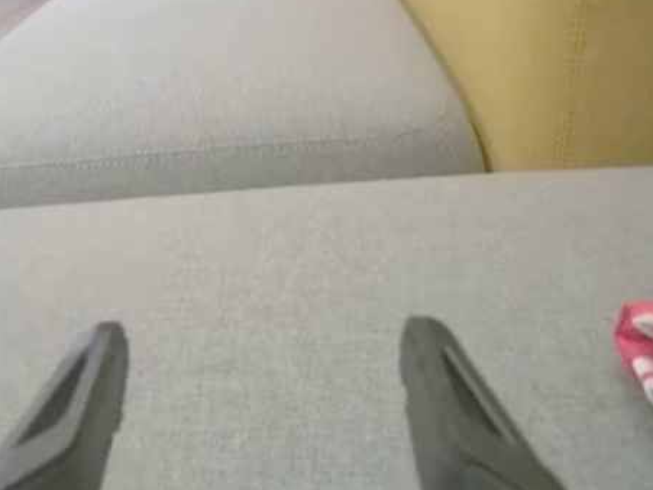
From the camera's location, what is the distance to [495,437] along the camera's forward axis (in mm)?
85

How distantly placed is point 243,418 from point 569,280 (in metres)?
0.15

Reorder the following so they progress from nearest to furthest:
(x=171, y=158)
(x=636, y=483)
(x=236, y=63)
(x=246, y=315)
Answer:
(x=636, y=483) → (x=246, y=315) → (x=171, y=158) → (x=236, y=63)

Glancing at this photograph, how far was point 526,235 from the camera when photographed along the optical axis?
33.6cm

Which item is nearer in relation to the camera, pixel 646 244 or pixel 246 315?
pixel 246 315

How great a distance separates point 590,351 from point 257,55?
1.614 ft

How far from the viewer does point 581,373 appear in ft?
0.81

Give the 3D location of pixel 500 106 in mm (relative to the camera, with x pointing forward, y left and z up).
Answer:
(613, -141, 113)

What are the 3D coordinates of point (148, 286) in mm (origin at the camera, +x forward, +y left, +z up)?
(305, 78, -18)

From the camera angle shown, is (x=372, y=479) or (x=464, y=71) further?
(x=464, y=71)

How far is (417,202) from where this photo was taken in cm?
38.0

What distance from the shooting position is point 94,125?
0.59 meters

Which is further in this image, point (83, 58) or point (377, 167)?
point (83, 58)

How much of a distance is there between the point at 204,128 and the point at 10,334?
1.095 ft

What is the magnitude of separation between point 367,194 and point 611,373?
17.7cm

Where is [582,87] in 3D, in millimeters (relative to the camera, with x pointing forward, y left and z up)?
(517, -174, 107)

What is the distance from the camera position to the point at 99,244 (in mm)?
349

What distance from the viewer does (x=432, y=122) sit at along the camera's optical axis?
603mm

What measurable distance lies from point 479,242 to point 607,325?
0.08 meters

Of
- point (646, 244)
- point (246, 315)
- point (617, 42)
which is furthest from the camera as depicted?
point (617, 42)

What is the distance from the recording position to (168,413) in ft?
0.77

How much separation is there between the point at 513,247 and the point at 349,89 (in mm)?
326

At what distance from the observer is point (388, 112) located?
0.60m
